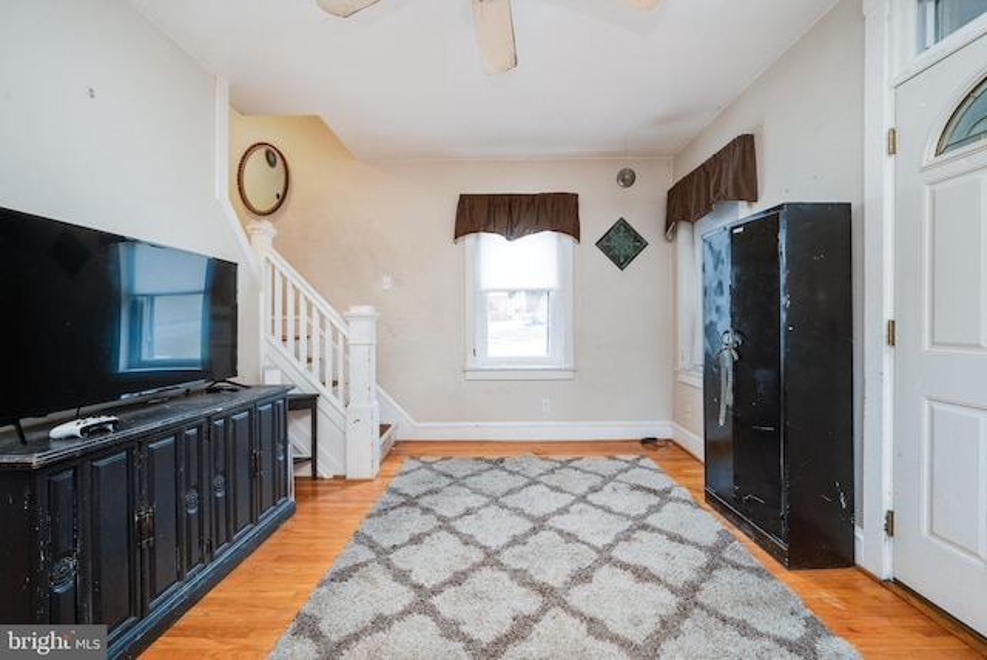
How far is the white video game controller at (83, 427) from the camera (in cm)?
140.1
